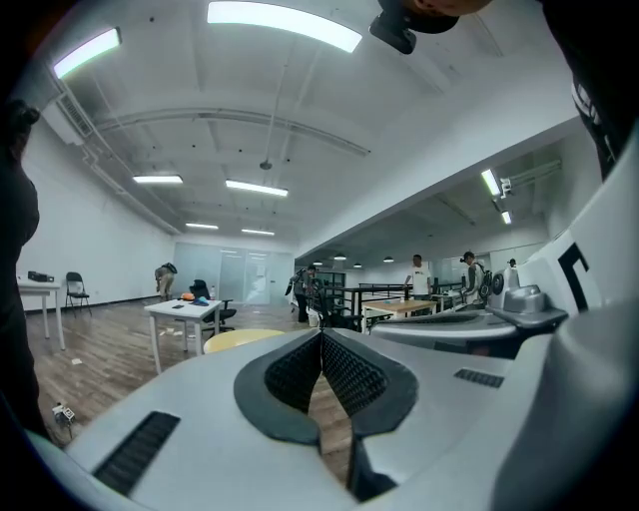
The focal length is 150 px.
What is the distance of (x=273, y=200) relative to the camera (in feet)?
15.816

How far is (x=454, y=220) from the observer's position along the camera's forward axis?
4.768 metres

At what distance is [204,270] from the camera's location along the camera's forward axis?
17.534 feet

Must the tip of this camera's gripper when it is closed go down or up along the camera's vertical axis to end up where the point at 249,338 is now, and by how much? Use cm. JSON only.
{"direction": "down", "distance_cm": 54.5}

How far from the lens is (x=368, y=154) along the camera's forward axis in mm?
2434

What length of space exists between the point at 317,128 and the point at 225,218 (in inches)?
221.51

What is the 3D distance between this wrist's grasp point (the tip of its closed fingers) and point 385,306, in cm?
259.3

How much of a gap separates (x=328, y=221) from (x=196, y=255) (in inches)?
223.82

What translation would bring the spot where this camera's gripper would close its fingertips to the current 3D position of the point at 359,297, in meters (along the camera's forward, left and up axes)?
(2.681, -0.743, -0.776)

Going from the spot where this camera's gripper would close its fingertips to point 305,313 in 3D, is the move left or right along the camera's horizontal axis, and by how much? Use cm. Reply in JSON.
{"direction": "left", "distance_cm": 45.2}

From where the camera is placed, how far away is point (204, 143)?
2224 mm

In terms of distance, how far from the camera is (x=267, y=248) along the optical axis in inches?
260.13

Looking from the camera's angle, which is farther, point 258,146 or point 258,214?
point 258,214

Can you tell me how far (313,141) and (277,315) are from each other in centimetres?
469.9

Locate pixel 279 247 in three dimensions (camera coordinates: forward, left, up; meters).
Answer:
(6.840, 1.930, 0.361)

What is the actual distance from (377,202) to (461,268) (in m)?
7.039

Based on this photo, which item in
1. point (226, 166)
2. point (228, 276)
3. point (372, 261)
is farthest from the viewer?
point (372, 261)

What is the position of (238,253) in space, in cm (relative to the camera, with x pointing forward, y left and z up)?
(607.2, 357.8, 7.8)

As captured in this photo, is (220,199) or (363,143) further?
(220,199)

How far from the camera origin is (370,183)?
2384mm

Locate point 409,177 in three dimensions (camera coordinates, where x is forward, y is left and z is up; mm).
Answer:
(1642, -1135, 993)

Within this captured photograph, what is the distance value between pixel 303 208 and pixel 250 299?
14.354 ft

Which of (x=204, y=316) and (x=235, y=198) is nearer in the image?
(x=204, y=316)

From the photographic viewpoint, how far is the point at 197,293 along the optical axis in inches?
91.25

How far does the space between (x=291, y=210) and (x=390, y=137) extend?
4301mm

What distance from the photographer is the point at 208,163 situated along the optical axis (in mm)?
2828

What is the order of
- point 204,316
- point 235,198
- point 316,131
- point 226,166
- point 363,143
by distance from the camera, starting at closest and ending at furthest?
point 204,316
point 316,131
point 363,143
point 226,166
point 235,198
